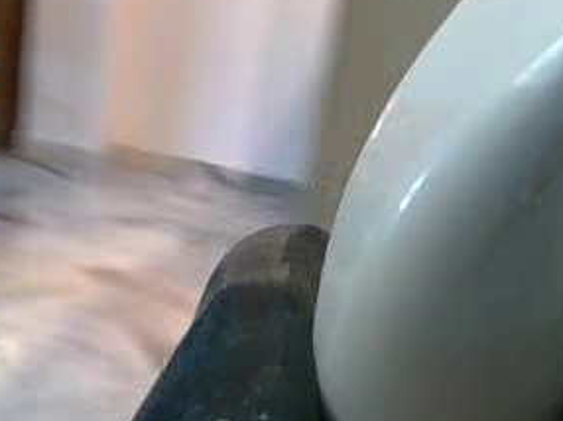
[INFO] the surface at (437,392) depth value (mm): 57
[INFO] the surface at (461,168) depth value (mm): 55
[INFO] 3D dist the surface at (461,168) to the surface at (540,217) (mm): 7
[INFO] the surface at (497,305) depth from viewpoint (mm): 56
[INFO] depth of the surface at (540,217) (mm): 55
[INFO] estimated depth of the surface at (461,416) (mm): 58
